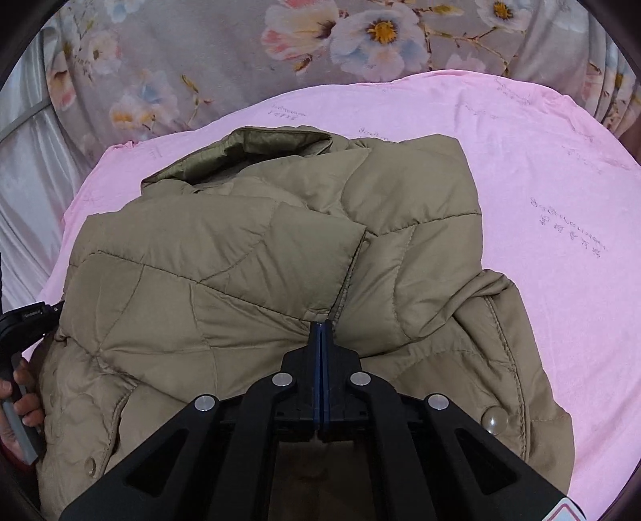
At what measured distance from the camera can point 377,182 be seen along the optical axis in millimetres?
145

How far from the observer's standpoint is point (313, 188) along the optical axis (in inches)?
6.41

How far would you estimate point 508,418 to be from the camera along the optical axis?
6.7 cm

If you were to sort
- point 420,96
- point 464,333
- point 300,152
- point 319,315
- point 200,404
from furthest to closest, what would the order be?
point 420,96 → point 300,152 → point 319,315 → point 464,333 → point 200,404

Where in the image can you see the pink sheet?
[540,180]

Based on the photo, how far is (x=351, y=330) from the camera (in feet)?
0.360

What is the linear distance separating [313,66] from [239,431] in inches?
23.99

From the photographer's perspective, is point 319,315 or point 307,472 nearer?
point 307,472

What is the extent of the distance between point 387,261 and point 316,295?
0.126 feet

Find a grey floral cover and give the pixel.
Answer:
(320, 36)

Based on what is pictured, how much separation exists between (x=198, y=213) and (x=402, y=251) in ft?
0.419

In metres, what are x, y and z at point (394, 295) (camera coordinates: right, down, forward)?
(0.031, 0.012, 0.105)

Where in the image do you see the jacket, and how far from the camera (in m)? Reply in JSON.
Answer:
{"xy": [240, 261], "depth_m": 0.131}

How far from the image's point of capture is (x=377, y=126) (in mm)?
294

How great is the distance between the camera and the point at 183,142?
0.468m

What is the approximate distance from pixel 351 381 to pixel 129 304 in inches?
5.85

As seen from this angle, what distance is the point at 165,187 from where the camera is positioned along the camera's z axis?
23.9 cm

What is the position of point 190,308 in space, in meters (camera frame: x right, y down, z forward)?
(-0.074, 0.022, 0.124)

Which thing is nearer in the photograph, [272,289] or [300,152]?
[272,289]

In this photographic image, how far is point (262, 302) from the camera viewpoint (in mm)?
125
